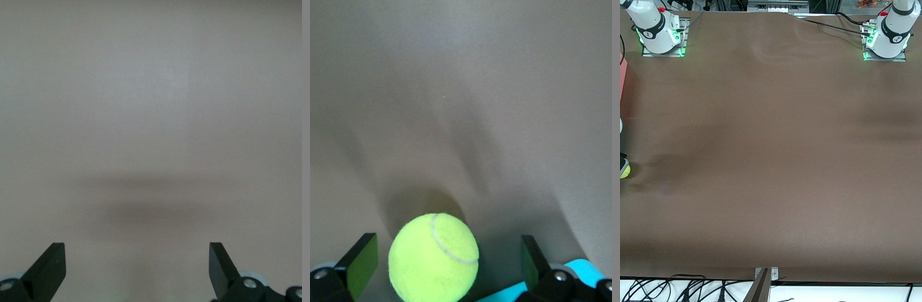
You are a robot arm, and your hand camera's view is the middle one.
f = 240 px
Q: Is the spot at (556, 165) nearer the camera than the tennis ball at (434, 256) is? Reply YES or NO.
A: NO
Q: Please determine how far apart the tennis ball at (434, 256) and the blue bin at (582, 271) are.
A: Around 13.0 centimetres.
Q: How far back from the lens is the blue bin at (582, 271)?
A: 19.4 centimetres.
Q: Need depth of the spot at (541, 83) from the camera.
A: 18.9 centimetres from the camera.
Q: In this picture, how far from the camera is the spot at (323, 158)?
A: 20.5 centimetres, roughly.
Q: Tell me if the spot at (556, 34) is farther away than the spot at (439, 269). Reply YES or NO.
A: YES
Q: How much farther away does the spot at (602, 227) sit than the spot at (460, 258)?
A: Looks like 5.5 centimetres.
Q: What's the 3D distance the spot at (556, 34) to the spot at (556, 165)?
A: It comes to 10.2 centimetres.
